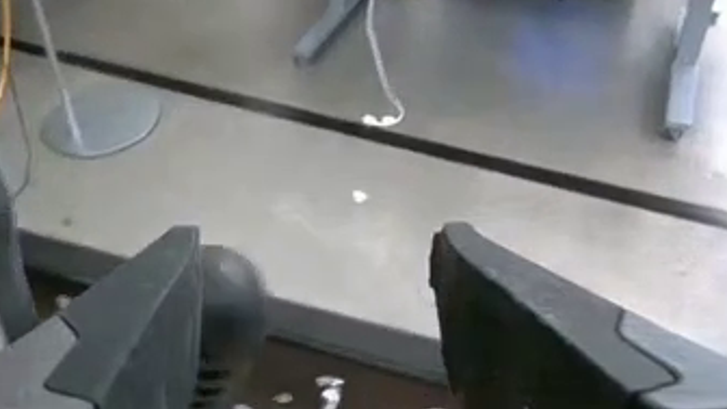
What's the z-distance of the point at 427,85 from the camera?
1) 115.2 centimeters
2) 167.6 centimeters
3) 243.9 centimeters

3

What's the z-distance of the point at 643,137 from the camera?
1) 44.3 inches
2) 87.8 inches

2

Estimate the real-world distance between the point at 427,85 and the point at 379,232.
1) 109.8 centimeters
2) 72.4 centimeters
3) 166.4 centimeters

2

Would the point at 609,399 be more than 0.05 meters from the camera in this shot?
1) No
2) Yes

2

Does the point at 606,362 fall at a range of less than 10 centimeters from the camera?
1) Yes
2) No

1

